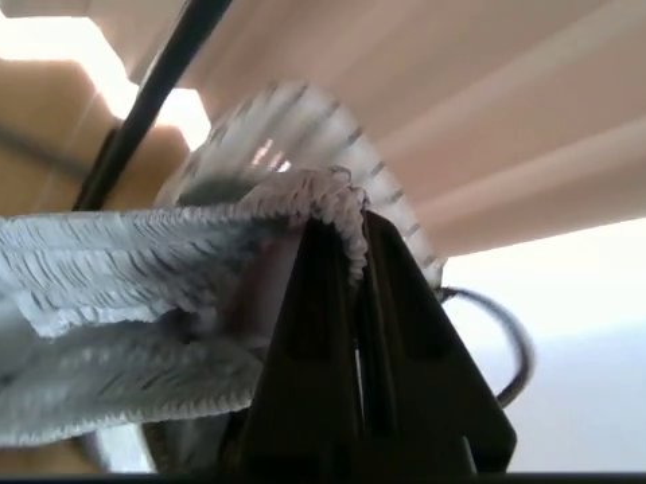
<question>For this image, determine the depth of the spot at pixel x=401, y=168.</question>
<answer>82.9 centimeters.</answer>
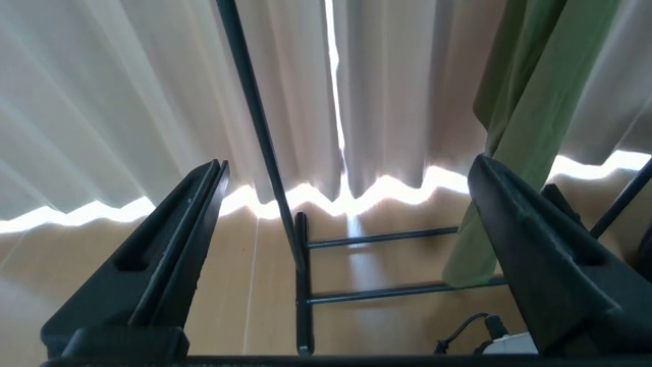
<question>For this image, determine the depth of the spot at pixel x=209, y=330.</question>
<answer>82.9 centimeters.</answer>
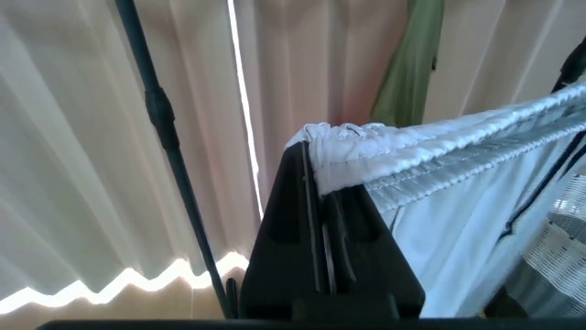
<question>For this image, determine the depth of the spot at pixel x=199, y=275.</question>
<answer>107.2 centimeters.</answer>
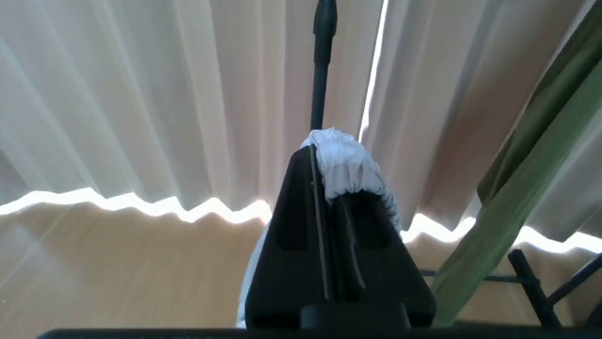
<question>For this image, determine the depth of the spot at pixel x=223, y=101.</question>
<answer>84.2 centimeters.</answer>
